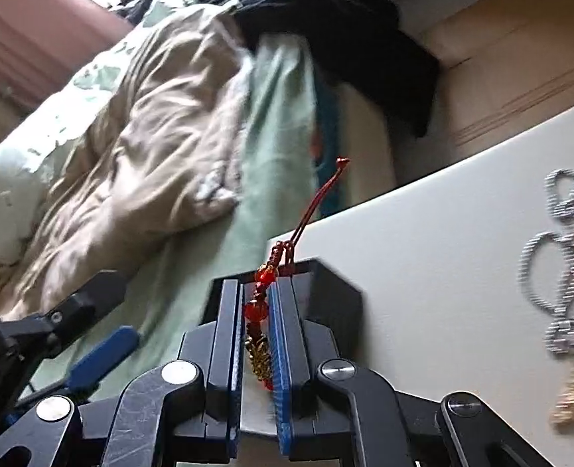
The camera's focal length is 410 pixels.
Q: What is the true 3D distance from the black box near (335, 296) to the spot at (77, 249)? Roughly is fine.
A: Roughly 503 mm
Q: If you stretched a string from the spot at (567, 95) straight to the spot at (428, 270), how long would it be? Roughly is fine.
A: Roughly 711 mm
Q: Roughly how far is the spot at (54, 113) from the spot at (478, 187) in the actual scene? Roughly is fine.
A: Roughly 1368 mm
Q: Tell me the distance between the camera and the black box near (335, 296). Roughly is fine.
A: Roughly 260 mm
